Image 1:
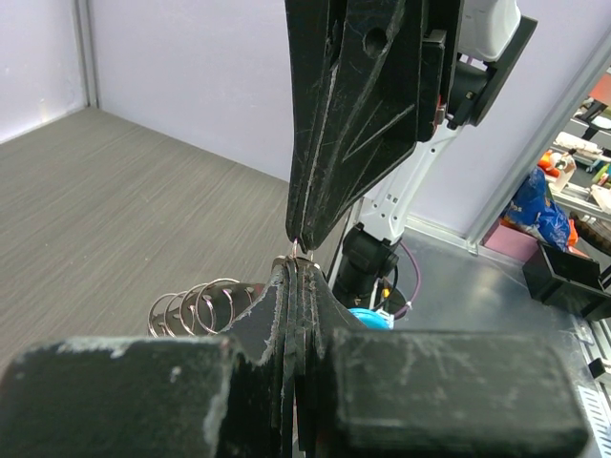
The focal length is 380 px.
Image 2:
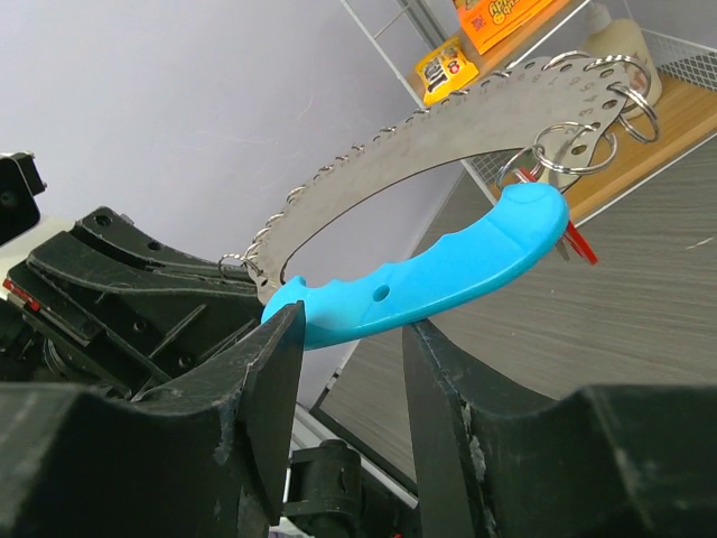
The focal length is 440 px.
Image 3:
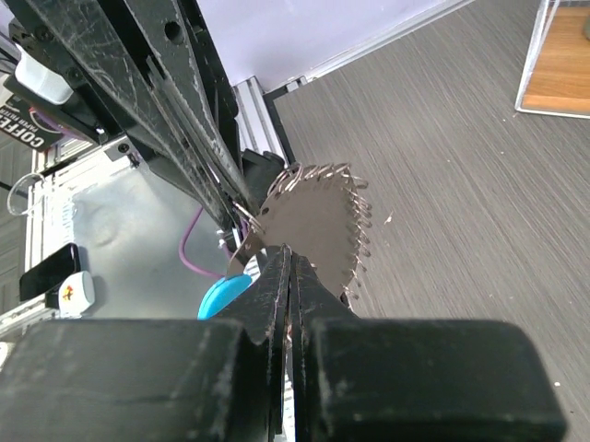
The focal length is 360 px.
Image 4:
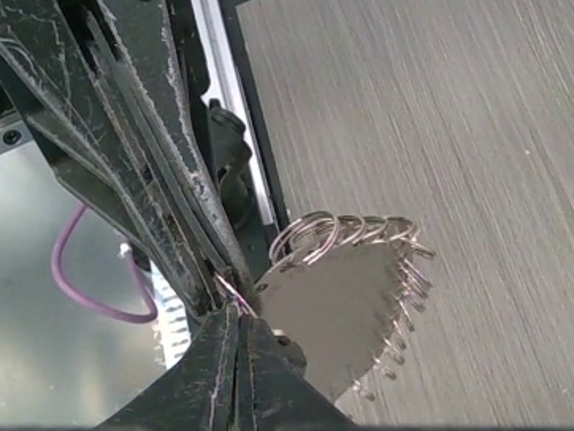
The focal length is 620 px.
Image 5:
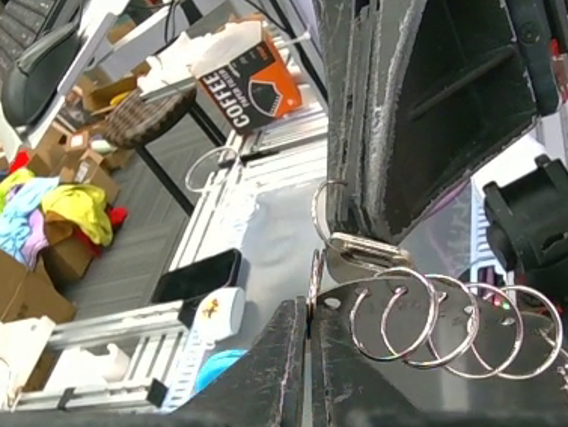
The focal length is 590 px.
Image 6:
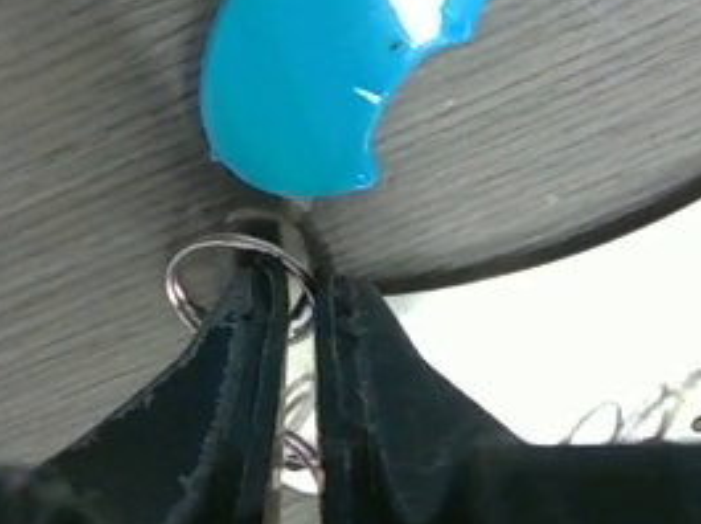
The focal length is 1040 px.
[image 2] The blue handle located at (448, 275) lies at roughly 12.6 cm from the camera.
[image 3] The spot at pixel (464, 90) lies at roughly 57.0 cm from the camera.
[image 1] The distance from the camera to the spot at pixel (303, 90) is 14.4 cm.
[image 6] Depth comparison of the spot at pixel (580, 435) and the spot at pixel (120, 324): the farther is the spot at pixel (580, 435).
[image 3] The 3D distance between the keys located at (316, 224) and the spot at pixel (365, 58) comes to 57.0 cm.
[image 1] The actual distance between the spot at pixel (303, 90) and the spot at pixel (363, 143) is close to 3.3 cm.
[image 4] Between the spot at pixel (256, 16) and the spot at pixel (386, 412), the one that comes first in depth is the spot at pixel (386, 412).
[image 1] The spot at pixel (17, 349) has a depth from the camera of 45.8 cm.
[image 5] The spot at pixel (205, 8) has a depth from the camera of 72.3 cm.
